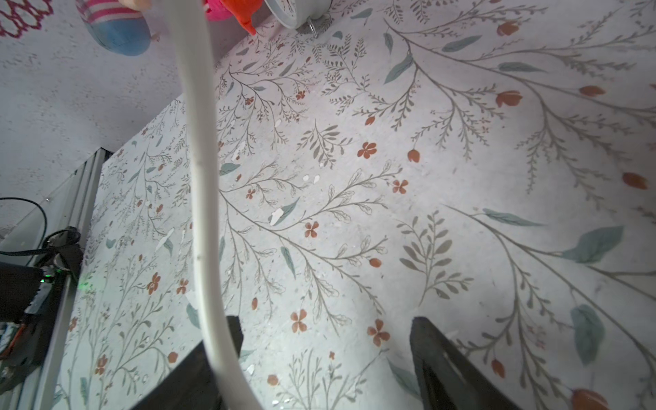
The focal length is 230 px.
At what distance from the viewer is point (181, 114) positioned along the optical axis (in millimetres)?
407

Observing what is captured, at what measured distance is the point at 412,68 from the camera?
22.1 cm

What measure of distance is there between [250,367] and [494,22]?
33.1 centimetres

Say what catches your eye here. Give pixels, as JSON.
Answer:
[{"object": "cord", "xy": [204, 178]}]

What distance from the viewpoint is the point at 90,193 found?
42.4 centimetres

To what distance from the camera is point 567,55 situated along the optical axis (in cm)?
16.3

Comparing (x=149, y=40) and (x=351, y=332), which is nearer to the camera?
(x=351, y=332)

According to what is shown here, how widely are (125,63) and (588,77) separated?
0.67 metres

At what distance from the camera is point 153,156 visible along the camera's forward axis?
378 mm

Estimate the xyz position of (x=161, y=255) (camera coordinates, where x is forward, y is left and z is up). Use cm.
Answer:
(25.6, 18.3, -5.7)

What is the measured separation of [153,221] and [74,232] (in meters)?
0.19

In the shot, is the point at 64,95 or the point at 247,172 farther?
the point at 64,95

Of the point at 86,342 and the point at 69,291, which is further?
the point at 69,291

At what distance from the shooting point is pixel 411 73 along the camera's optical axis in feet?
0.72

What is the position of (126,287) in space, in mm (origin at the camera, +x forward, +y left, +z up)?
(257, 222, -91)

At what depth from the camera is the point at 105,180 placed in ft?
1.37

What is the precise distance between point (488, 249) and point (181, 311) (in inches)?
9.75

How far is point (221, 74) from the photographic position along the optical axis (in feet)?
1.35
